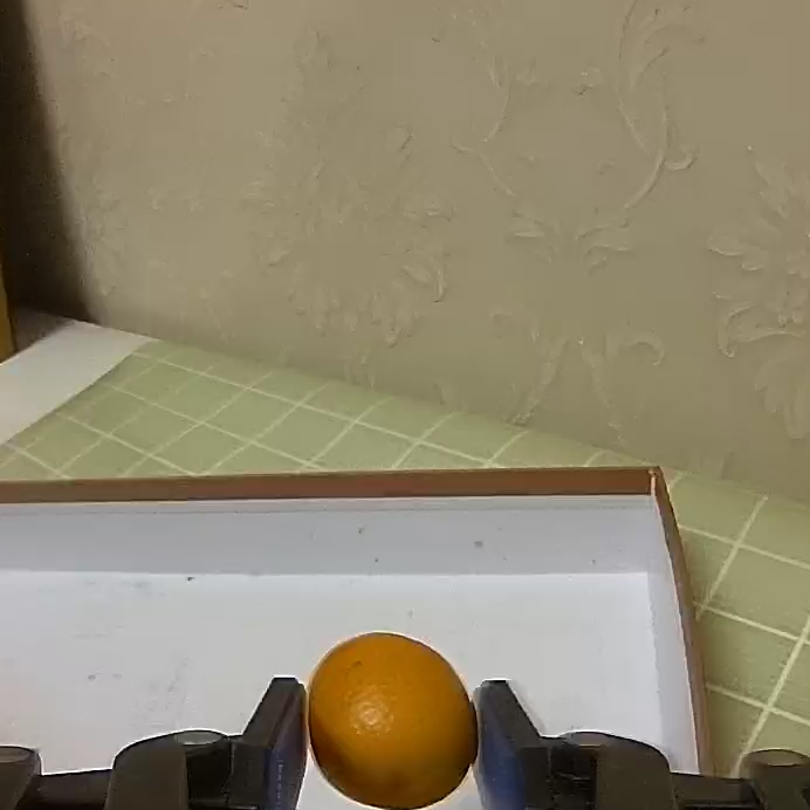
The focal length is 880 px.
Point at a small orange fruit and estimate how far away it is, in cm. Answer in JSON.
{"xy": [390, 714], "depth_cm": 12.2}
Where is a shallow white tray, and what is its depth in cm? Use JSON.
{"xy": [90, 619], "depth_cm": 31.5}
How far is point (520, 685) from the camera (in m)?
0.265
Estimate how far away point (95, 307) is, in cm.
60.7
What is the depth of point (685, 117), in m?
0.290
